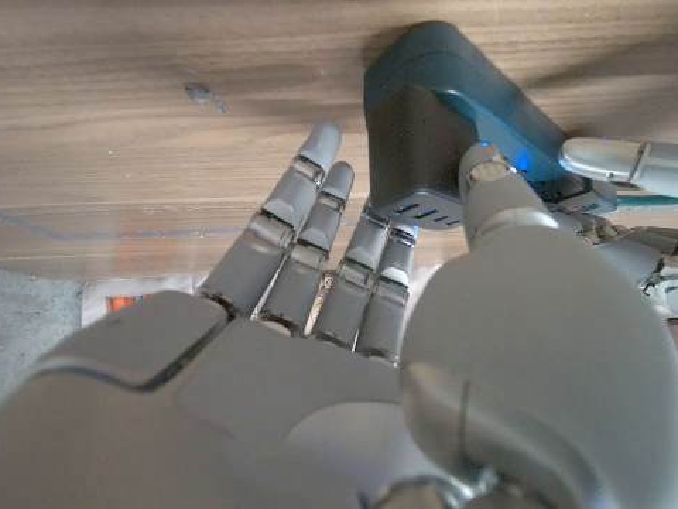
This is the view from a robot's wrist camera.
[request] Need depth of the point at (437,92) from the camera. Give it in inches. Answer in JSON.
[reply] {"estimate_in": 5.0}
[request] Between the point at (663,72) and the point at (243,125), how far is it? Give it in inches. Answer in JSON.
[reply] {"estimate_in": 9.4}
[request] Can you tell me which is farther away, the point at (40,92) or the point at (74,290)? Answer in JSON.
[reply] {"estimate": "point at (74,290)"}
[request] I want to know how far the point at (68,127) is from the camera. Give it in inches. Answer in JSON.
[reply] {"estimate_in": 7.9}
[request] what depth is the point at (663,72) at
Give it in inches. Answer in JSON.
[reply] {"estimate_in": 6.6}
[request] The point at (264,94): more than 10 inches from the lens or not? Answer in JSON.
[reply] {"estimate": false}
[request] Checking: how far is the point at (68,127) from the point at (40,92)? Give it in inches. Answer in JSON.
[reply] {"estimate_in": 1.1}
[request] what is distance of the point at (243,125) to the camera
Give it in inches. Answer in JSON.
[reply] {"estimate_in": 7.9}
